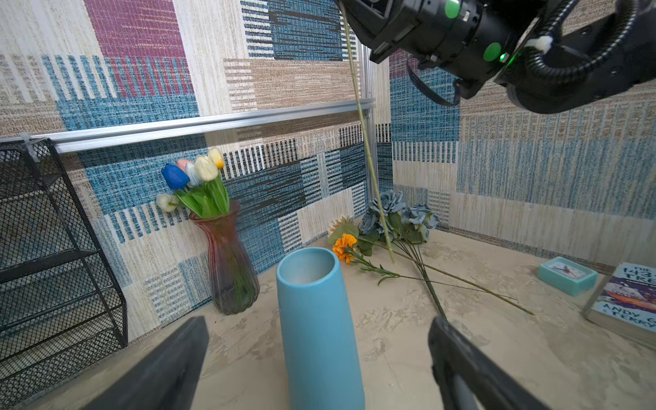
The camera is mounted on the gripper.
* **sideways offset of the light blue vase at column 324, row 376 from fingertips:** 0.5 in right
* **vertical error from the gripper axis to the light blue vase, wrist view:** 7.1 in down
